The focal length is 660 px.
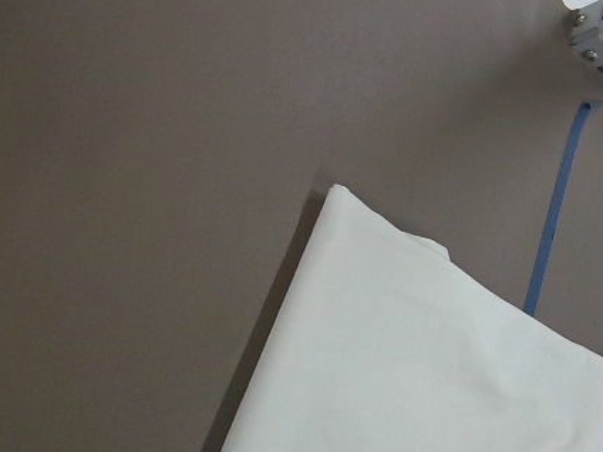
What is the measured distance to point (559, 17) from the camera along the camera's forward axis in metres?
0.464

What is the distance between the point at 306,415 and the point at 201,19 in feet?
0.661

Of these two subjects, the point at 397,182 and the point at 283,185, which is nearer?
the point at 283,185

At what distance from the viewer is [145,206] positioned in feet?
0.977

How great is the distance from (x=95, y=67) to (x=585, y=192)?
1.103 ft

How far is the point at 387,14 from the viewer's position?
1.262ft

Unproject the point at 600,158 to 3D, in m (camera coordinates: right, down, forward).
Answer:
(0.213, -0.048, 0.473)

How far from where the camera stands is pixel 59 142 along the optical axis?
281 millimetres

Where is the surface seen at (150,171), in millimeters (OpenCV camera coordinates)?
(-69, -25, 300)

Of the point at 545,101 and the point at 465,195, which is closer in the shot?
the point at 465,195

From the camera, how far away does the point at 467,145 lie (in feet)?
1.332

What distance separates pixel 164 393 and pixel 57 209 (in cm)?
9.2

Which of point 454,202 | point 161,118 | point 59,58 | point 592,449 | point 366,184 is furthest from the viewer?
point 592,449

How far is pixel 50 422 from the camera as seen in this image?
0.268 meters

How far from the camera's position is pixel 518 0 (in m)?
0.445

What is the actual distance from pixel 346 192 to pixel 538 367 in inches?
6.75

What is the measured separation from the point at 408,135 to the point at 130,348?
0.645 ft

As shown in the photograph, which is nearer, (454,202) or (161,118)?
(161,118)

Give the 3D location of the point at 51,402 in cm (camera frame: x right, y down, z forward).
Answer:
(-10.0, 7.1, 26.9)

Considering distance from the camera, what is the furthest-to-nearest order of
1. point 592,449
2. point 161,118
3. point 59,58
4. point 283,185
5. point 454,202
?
1. point 592,449
2. point 454,202
3. point 283,185
4. point 161,118
5. point 59,58

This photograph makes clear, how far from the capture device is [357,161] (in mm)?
362

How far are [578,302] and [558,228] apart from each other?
5.0cm

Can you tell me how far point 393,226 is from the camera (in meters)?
0.368
